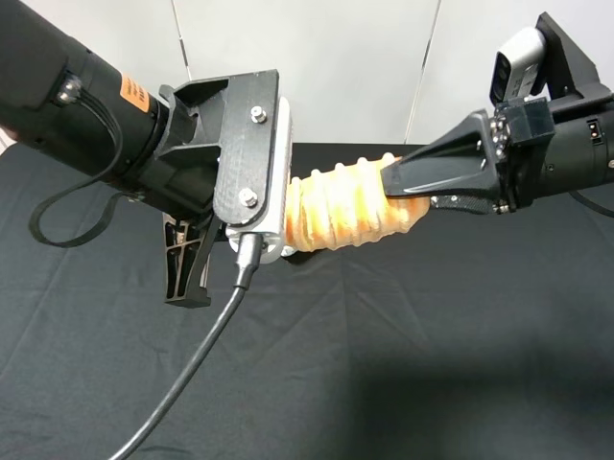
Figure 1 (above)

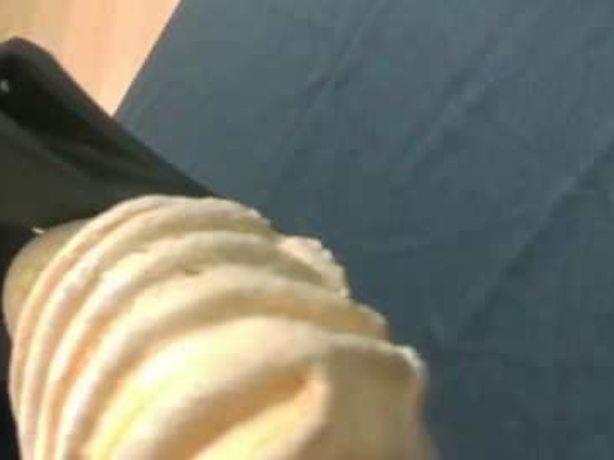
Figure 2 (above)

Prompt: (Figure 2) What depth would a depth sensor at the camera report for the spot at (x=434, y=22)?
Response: 51.4 cm.

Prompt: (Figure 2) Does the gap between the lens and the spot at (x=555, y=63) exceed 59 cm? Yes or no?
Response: No.

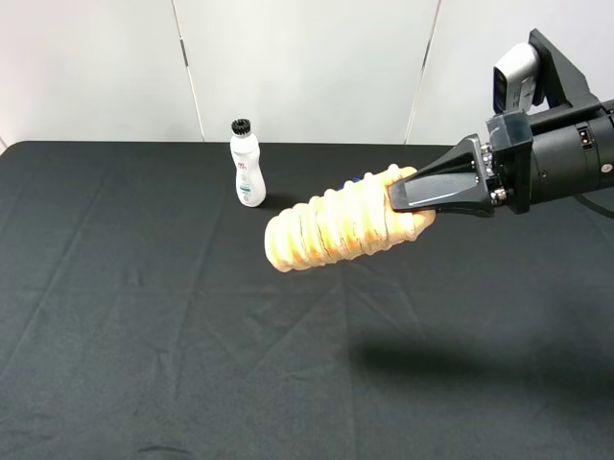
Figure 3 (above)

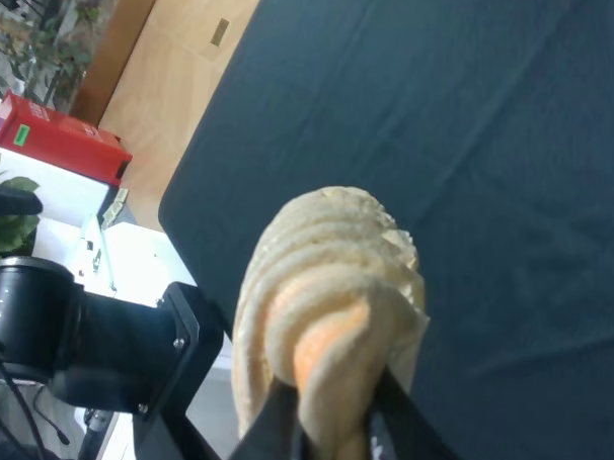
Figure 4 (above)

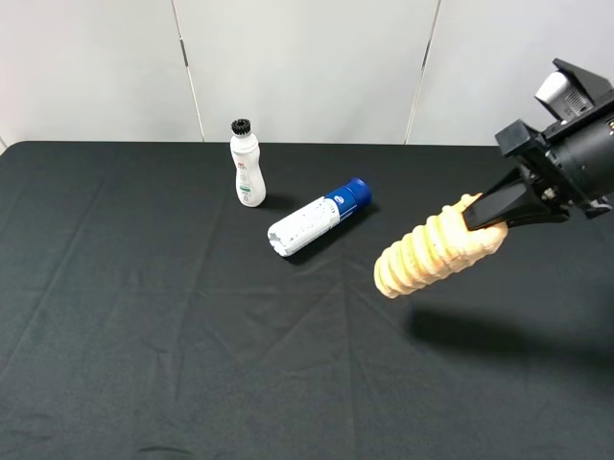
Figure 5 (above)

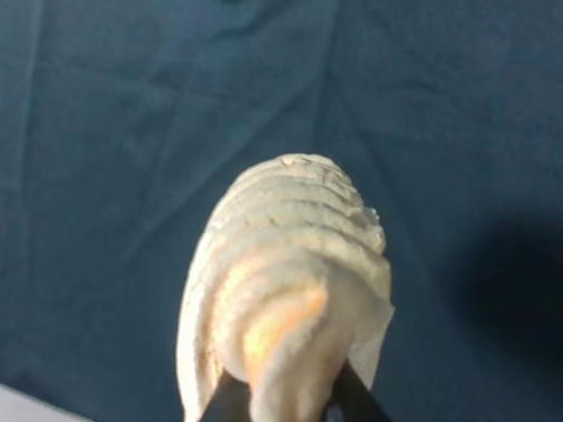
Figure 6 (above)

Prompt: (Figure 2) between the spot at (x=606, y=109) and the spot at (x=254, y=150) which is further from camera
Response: The spot at (x=254, y=150).

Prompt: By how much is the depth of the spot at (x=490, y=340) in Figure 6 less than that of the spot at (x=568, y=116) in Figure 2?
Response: 15.3 cm.

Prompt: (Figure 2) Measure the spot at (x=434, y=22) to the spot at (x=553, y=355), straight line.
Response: 19.8 cm.

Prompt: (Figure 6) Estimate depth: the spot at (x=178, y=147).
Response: 34.8 cm.

